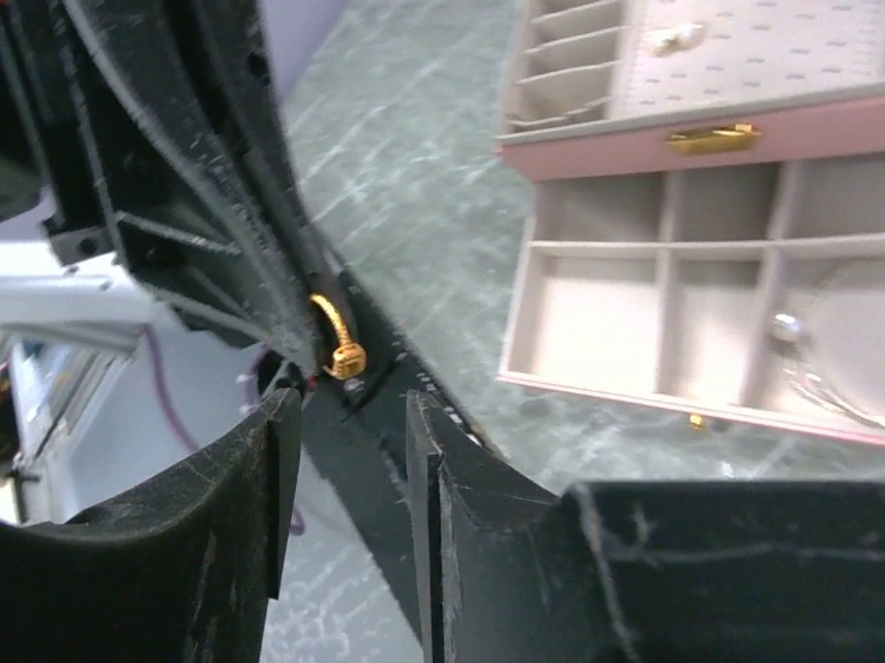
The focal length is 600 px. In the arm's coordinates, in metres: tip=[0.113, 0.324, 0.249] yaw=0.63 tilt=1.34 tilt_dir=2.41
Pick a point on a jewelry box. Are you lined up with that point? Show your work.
Jewelry box: at (725, 137)
Going straight down, the gripper lands at: (667, 491)
Gap right in the image ~ 0.073 m
Gap up in the image ~ 0.140 m
Image right, in the arm's axes = (cos(yaw), sin(yaw)) = (cos(0.63), sin(0.63)) = (0.808, 0.589)
Image up, in the arm's axes = (-sin(yaw), cos(yaw)) = (-0.589, 0.808)
Move = gap right * image right + gap up * image up = 0.073 * (0.808, 0.589) + 0.140 * (-0.589, 0.808) = (-0.023, 0.156) m
New position = tip + move = (0.113, 0.324) + (-0.023, 0.156) = (0.090, 0.480) m
Length of the move = sqrt((-0.023)**2 + 0.156**2) = 0.158 m
Lined up (within 0.02 m)? 0.158 >= 0.02, so no
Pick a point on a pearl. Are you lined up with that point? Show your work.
Pearl: at (786, 323)
Going straight down, the gripper lands at: (667, 491)
Gap right in the image ~ 0.070 m
Gap up in the image ~ 0.068 m
Image right, in the arm's axes = (cos(yaw), sin(yaw)) = (cos(0.63), sin(0.63)) = (0.808, 0.589)
Image up, in the arm's axes = (-sin(yaw), cos(yaw)) = (-0.589, 0.808)
Move = gap right * image right + gap up * image up = 0.070 * (0.808, 0.589) + 0.068 * (-0.589, 0.808) = (0.017, 0.096) m
New position = tip + move = (0.113, 0.324) + (0.017, 0.096) = (0.130, 0.420) m
Length of the move = sqrt(0.017**2 + 0.096**2) = 0.097 m
Lined up (within 0.02 m)? 0.097 >= 0.02, so no
